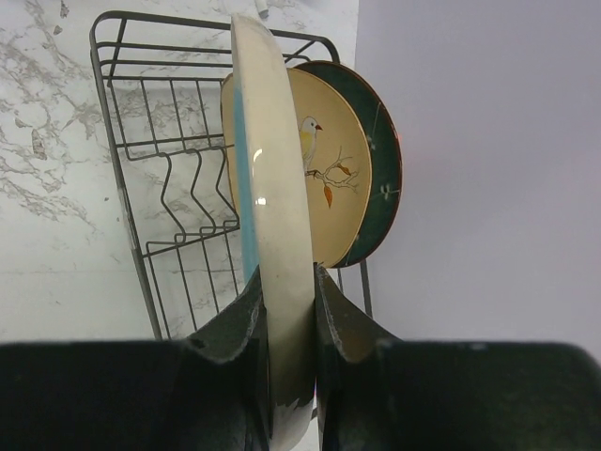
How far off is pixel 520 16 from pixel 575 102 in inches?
4.79

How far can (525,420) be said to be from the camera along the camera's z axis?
1.19 inches

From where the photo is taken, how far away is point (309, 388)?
0.113 m

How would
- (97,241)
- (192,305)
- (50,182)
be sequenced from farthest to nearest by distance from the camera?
(192,305)
(97,241)
(50,182)

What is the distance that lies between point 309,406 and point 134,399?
9.6cm

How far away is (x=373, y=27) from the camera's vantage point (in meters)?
0.564

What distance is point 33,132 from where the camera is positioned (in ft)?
1.049

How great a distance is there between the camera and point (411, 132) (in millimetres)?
502

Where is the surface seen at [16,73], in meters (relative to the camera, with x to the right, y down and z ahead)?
(-0.241, -0.130, 0.311)

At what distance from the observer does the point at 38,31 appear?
0.319 meters

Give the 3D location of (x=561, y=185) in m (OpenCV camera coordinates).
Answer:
(0.263, -0.041, 0.364)

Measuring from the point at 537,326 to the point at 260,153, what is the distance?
39.0cm

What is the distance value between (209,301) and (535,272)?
1.181ft

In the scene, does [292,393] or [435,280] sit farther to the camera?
[435,280]

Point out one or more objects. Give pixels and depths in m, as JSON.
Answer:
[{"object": "cream-and-blue plate", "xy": [268, 169], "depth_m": 0.105}, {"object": "tan plate", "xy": [324, 178], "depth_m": 0.354}, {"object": "dark teal plate", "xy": [381, 160], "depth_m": 0.308}]

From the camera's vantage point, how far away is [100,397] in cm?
3.1

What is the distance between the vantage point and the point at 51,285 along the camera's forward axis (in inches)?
13.12

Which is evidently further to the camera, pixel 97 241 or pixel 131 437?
pixel 97 241
